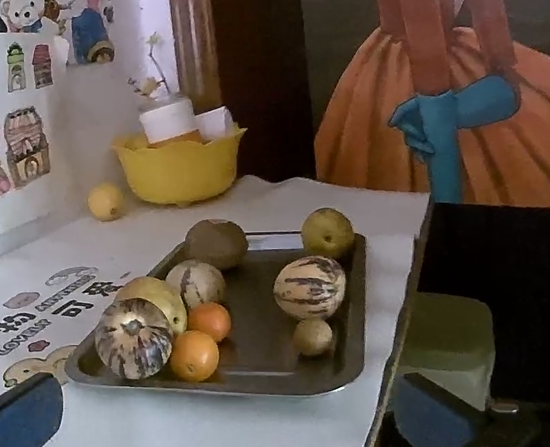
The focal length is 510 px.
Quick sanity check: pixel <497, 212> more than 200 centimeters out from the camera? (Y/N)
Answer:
N
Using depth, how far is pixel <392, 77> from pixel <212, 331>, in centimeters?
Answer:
73.9 centimeters
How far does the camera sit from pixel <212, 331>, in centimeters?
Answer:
35.9 centimeters
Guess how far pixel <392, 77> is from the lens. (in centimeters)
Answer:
94.6 centimeters
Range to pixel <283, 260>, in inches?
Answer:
20.5 inches
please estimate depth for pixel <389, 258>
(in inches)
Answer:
19.5 inches
